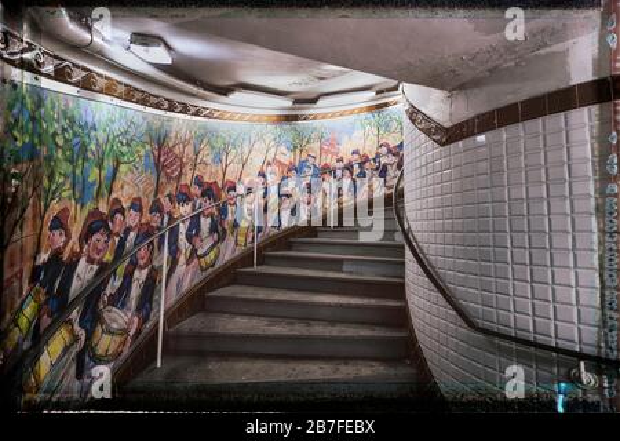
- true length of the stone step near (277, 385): 1.36 m.
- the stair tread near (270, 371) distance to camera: 1.66 m.
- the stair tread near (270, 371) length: 1.51 m.
